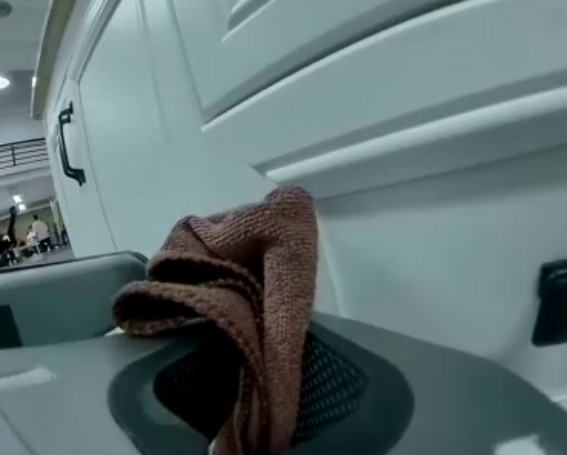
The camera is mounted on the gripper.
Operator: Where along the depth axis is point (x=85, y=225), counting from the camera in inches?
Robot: Around 13.2 inches.
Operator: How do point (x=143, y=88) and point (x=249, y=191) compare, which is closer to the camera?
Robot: Should be point (x=249, y=191).
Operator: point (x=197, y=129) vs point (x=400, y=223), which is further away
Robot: Point (x=197, y=129) is further away.
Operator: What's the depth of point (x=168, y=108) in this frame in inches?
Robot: I'd say 4.8 inches.
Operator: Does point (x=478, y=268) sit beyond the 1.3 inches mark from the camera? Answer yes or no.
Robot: yes
